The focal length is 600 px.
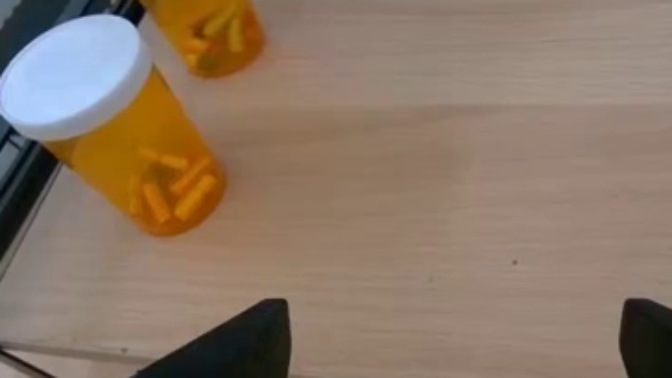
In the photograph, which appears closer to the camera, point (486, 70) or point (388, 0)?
point (486, 70)

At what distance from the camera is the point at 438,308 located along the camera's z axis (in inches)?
7.14

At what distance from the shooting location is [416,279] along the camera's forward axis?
18.9 cm

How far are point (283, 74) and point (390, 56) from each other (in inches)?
1.84

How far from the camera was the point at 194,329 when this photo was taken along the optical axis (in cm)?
20.2

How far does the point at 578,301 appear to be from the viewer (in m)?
0.170

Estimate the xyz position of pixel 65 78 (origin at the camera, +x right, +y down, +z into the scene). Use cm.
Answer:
(-7.8, -3.2, 18.4)

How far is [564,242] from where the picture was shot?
0.182 m

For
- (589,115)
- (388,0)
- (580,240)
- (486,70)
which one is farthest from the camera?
(388,0)

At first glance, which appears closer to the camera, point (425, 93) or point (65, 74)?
point (65, 74)

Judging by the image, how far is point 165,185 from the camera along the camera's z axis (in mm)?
210

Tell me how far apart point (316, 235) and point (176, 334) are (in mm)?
57

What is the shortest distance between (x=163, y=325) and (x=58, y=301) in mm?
46

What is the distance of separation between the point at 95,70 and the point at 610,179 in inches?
6.41

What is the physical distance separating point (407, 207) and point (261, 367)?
123 mm

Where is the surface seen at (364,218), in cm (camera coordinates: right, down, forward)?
(1.0, 1.0, 20.8)

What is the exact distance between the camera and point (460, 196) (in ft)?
0.664

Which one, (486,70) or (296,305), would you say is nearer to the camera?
(296,305)

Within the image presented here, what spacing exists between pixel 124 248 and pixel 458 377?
0.134 m

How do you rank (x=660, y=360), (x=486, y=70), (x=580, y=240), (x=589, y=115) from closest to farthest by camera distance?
1. (x=660, y=360)
2. (x=580, y=240)
3. (x=589, y=115)
4. (x=486, y=70)

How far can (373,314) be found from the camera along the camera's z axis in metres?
0.186

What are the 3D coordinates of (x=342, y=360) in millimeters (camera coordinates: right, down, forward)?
(2, 52, 181)

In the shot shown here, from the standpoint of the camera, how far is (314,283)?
199 millimetres
